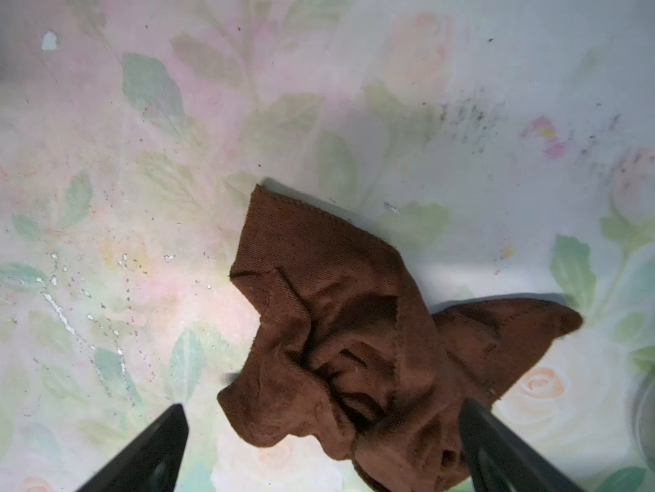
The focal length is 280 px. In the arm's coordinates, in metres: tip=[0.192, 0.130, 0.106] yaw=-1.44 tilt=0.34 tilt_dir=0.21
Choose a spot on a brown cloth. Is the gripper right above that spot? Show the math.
Brown cloth: pixel (362, 373)
Spot straight below the gripper: (318, 315)
Gap right in the picture: about 0.029 m
Gap up in the picture: about -0.034 m
Picture right, in the arm's axes = (cos(yaw), sin(yaw)) = (cos(-1.44), sin(-1.44)) = (0.130, -0.991)
Picture up, in the arm's axes = (-sin(yaw), cos(yaw)) = (0.991, 0.130)
Move = gap right * picture right + gap up * picture up = 0.029 * (0.130, -0.991) + (-0.034) * (0.991, 0.130) = (-0.030, -0.033) m
Target = tip + move = (0.192, 0.130) + (-0.030, -0.033) = (0.162, 0.097) m
Length of the move = sqrt((-0.030)^2 + (-0.033)^2) = 0.045 m
Lined up (within 0.02 m)? 0.045 >= 0.02, so no
